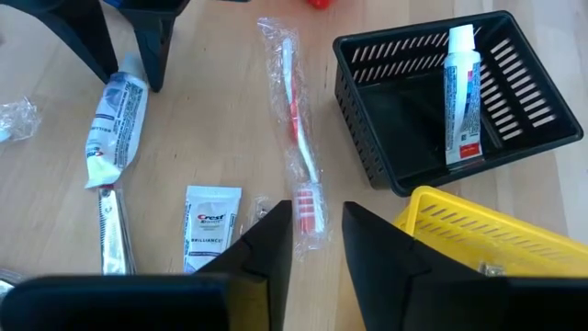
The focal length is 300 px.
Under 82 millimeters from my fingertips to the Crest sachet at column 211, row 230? No
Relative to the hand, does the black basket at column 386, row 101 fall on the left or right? Pretty sure it's right.
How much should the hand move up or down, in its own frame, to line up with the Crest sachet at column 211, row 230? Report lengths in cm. For the arm to point straight at the Crest sachet at column 211, row 230, its up/down shift in the tool frame is 5.0 centimeters down.
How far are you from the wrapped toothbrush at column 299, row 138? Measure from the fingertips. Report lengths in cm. My estimate: 12.3 centimeters.
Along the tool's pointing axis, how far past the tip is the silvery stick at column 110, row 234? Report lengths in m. 0.058 meters.
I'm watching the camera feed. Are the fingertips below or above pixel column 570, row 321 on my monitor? In the picture, the fingertips are above pixel column 570, row 321.
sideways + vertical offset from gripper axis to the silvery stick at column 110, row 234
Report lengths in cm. To center the silvery stick at column 110, row 234 on the tool axis, the gripper moves 12.2 centimeters to the left and 4.8 centimeters down.
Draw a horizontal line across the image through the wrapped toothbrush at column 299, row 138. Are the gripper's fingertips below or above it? The gripper's fingertips appear below the wrapped toothbrush at column 299, row 138 in the image.
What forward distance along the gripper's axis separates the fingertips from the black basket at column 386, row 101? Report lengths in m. Approximately 0.158 meters.
